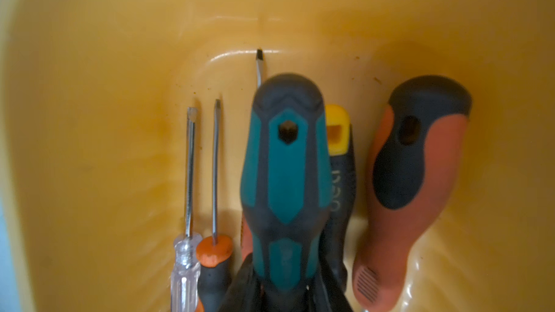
From where the fingers are now, what move reaches the storage box @ (x=95, y=90)? Give all three directions.
A) left 2.6 inches / down 2.8 inches / forward 0.3 inches
B) right 2.6 inches / down 2.8 inches / forward 0.3 inches
C) right 2.6 inches / up 2.8 inches / forward 0.3 inches
D) left 2.6 inches / up 2.8 inches / forward 0.3 inches
Answer: D
